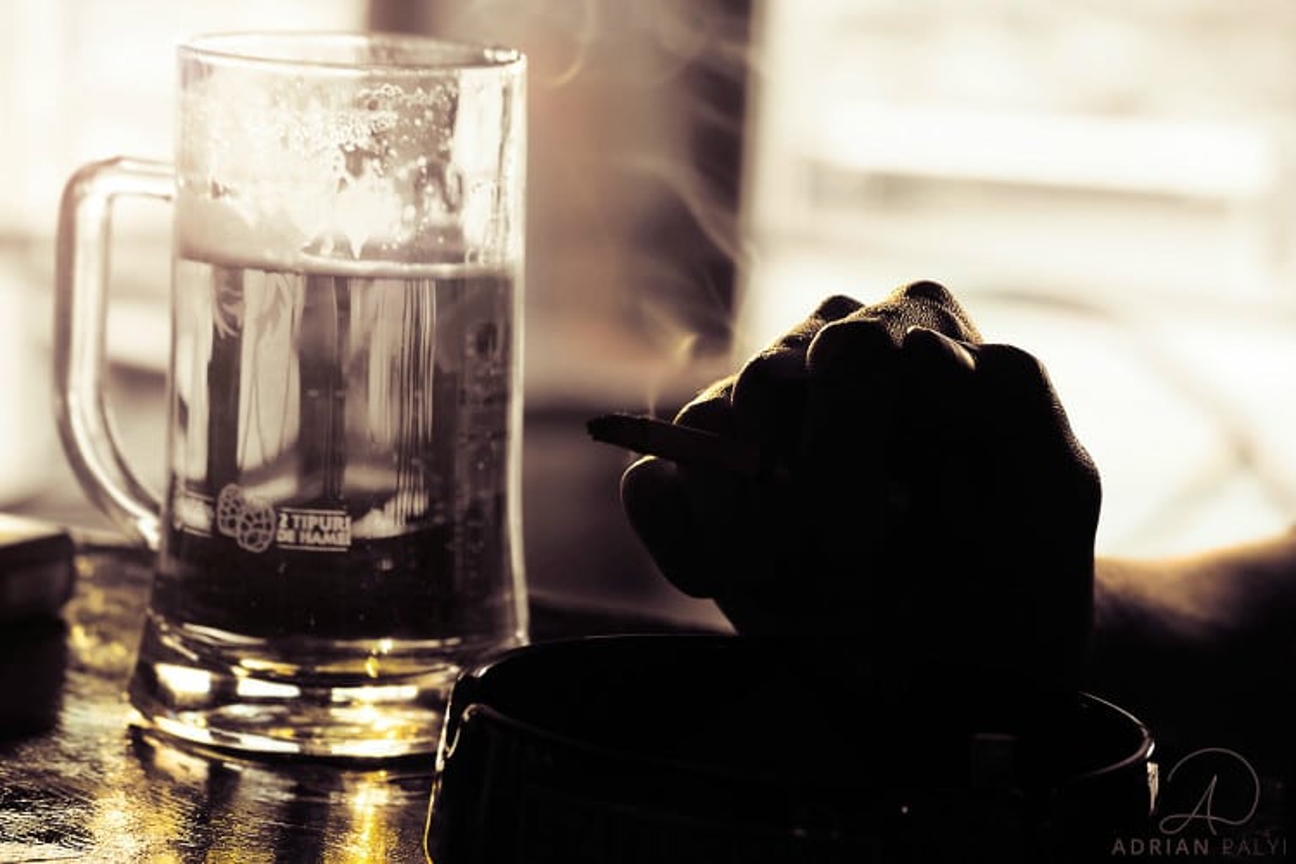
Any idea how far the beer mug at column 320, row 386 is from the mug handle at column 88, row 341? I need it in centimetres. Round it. About 11 centimetres, straight-line.
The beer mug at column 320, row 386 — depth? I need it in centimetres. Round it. About 66 centimetres.
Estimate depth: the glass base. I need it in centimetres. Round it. Estimated at 67 centimetres.
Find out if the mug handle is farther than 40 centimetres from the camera Yes.
